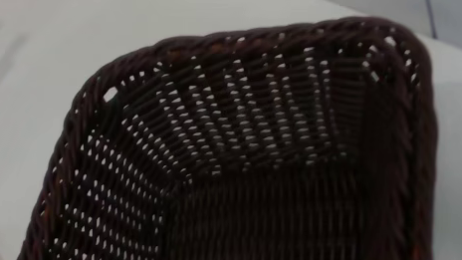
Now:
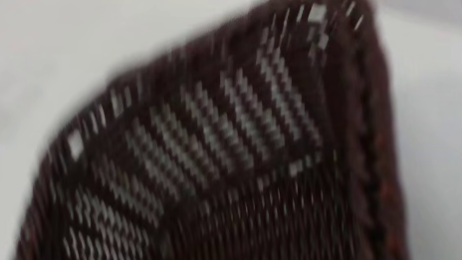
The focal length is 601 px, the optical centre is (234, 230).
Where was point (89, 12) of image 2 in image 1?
out of view
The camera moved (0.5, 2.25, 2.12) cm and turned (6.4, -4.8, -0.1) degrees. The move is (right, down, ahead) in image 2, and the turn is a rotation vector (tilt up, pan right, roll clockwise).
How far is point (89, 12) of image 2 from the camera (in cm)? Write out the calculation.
Match in image 1: out of view, so can't triangulate
Depth by eye ≈ 63.7 cm
